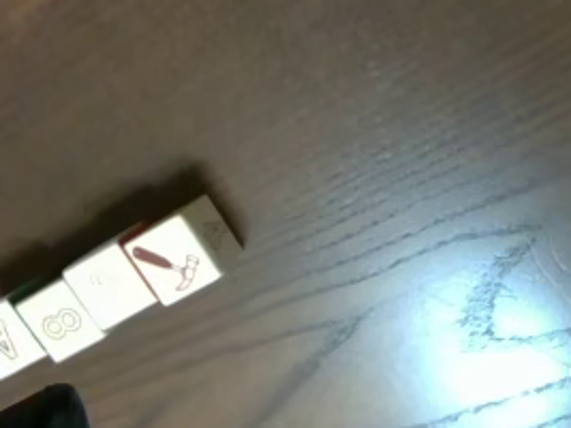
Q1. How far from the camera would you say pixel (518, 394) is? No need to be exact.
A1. 12 inches

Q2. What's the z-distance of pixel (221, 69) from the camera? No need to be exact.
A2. 11 inches

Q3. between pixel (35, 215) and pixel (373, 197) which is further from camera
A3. Pixel (35, 215)

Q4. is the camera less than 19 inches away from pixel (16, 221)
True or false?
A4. True

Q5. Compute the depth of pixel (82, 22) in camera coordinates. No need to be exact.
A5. 12 inches

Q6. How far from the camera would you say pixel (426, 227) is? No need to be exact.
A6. 11 inches

